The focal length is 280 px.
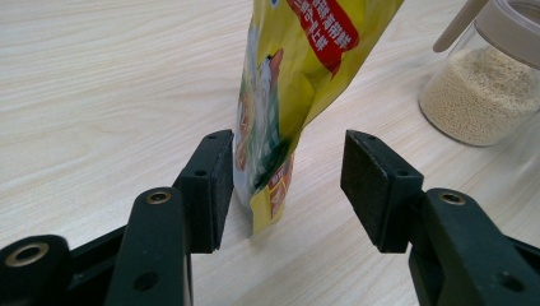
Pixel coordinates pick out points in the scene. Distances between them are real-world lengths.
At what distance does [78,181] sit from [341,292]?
16.5 centimetres

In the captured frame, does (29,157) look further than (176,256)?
Yes

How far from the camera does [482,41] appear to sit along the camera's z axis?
7.51 inches

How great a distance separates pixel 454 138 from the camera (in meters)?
0.237

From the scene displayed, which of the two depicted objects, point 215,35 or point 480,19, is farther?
point 215,35

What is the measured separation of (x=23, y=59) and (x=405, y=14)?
0.433m

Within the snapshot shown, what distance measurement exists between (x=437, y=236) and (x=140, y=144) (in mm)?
178

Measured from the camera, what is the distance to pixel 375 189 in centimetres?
8.5

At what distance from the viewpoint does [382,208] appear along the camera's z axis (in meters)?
0.081

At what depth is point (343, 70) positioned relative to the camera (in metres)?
0.069

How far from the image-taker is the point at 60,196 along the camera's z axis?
0.157 metres

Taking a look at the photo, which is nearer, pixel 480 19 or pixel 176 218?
pixel 176 218

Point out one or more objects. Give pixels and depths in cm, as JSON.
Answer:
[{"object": "jar", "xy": [484, 89], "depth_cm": 20.0}]

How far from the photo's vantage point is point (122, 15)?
0.275 m

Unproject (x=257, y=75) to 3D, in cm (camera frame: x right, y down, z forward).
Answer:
(-0.4, -2.8, 10.0)

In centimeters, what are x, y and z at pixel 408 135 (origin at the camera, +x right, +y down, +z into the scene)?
(11.6, -1.5, 23.1)

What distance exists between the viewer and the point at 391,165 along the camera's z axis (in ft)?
0.269

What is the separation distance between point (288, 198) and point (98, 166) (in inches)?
4.77
